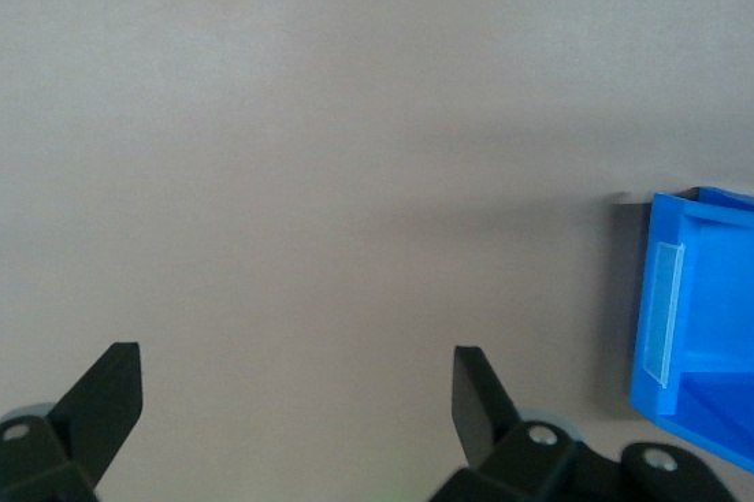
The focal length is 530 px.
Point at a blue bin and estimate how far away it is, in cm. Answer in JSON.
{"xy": [699, 354], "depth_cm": 60.4}
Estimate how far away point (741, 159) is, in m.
0.572
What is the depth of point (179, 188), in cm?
60.1
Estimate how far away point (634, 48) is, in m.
0.557
